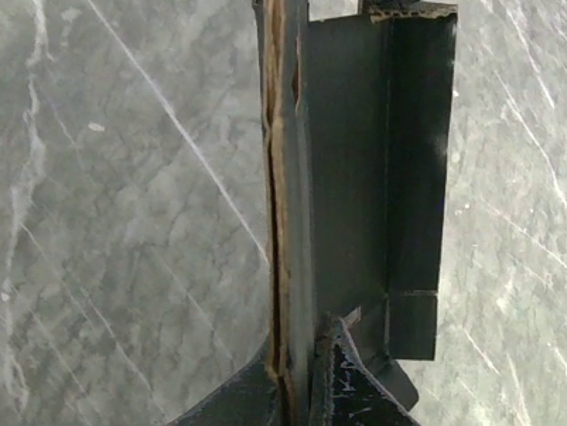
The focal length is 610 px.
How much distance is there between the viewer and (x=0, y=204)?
233mm

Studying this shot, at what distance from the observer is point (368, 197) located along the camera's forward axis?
22.0 centimetres

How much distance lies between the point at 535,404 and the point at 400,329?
0.125 meters

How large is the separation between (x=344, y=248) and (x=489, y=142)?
0.208 metres

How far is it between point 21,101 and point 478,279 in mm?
237

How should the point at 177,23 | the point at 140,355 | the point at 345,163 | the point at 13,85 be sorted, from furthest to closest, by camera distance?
1. the point at 177,23
2. the point at 13,85
3. the point at 140,355
4. the point at 345,163

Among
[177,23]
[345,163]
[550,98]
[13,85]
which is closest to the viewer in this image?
[345,163]

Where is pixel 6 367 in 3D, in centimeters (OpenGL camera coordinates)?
(-9.3, -5.2, -21.2)

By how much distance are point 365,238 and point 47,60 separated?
0.152 m

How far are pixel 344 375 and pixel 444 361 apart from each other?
0.214 m

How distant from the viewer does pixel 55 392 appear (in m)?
0.216

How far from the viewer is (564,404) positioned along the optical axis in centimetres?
32.3

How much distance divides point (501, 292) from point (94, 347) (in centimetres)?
21.9

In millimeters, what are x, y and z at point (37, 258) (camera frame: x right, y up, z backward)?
(-89, -17, -231)

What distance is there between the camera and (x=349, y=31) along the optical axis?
19.6 centimetres

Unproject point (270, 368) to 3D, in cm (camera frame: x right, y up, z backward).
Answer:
(-0.2, -2.7, -10.3)

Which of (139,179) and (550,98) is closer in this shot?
(139,179)

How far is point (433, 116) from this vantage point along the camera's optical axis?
0.219 meters

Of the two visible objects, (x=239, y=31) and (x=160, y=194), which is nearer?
(x=160, y=194)

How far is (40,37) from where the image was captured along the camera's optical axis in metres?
0.268

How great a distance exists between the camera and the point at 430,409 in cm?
28.1

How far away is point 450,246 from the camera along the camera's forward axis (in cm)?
32.8

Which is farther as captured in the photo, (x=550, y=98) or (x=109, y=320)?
(x=550, y=98)
